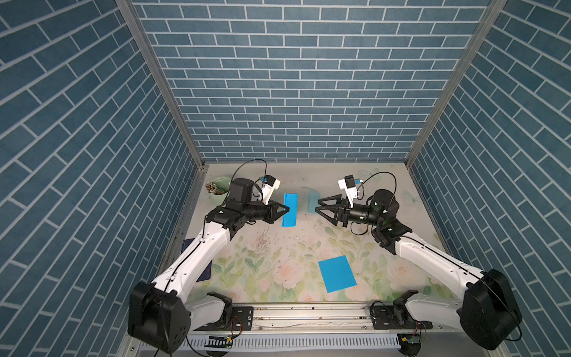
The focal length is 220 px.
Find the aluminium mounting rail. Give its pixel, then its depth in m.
(349, 317), 0.771 m
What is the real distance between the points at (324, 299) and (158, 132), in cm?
92.2
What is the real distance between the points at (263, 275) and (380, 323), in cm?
44.2
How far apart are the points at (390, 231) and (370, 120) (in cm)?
63.8
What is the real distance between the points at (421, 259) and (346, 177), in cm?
28.0
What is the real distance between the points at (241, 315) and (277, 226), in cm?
35.9
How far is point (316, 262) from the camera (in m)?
0.880
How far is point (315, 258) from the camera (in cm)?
89.2
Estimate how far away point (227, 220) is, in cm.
55.0
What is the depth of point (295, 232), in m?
0.961
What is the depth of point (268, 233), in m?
0.960
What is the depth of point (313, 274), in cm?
85.0
